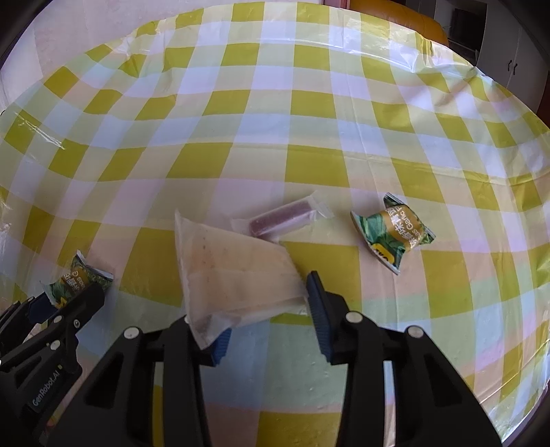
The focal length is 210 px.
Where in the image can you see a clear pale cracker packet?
(233, 275)

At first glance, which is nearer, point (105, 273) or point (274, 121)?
point (105, 273)

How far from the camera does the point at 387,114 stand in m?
0.229

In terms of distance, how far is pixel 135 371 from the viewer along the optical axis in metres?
0.046

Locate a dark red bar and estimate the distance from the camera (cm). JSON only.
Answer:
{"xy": [282, 218], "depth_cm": 14.1}

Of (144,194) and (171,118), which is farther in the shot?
(171,118)

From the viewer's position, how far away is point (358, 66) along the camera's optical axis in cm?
24.9

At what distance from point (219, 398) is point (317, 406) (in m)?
0.056

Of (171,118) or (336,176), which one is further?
(171,118)

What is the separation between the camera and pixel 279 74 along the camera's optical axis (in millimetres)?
251

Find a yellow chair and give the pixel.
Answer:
(395, 20)

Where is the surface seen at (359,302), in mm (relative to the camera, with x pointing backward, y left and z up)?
(-120, -53, -47)

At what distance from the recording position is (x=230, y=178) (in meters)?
0.178

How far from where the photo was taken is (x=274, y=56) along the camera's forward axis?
0.252m

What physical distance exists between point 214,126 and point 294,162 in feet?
0.363

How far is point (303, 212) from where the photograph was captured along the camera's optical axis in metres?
0.143

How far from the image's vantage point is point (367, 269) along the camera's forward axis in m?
0.131

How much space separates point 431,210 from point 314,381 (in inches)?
6.88

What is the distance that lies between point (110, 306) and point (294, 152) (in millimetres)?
209

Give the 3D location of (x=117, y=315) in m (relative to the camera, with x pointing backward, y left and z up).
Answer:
(-0.110, 0.112, -0.064)
